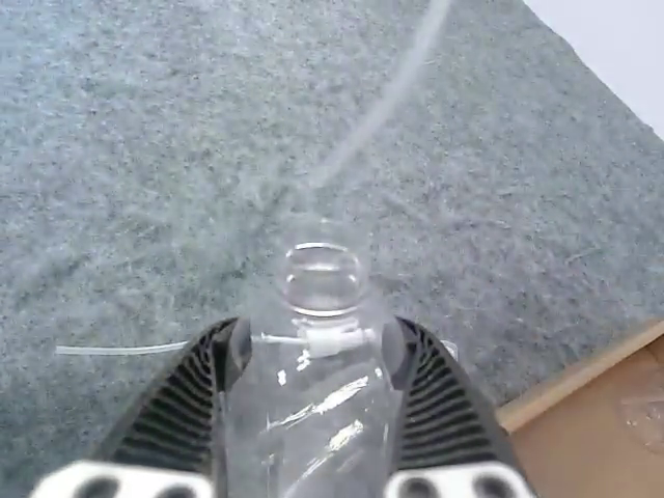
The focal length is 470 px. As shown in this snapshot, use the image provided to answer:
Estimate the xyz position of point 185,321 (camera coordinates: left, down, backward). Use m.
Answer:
(0.075, 0.034, -0.224)

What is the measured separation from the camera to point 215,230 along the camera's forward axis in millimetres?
247

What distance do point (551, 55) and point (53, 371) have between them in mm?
415

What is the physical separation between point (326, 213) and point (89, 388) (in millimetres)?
146

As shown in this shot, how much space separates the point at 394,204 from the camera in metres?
0.287

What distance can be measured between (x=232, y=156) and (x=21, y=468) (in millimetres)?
178

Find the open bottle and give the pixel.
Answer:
[322,278]

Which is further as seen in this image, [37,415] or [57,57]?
[57,57]

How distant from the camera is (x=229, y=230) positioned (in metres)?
0.249

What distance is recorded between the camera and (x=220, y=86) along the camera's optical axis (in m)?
0.294

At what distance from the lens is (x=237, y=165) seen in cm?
27.0

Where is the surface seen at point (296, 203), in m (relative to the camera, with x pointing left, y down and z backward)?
(0.026, -0.026, -0.269)

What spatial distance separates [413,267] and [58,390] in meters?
0.183

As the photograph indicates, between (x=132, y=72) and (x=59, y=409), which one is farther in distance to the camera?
(x=132, y=72)

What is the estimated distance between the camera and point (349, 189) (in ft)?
0.931

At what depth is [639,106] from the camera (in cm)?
39.9

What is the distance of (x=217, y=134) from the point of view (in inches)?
10.88
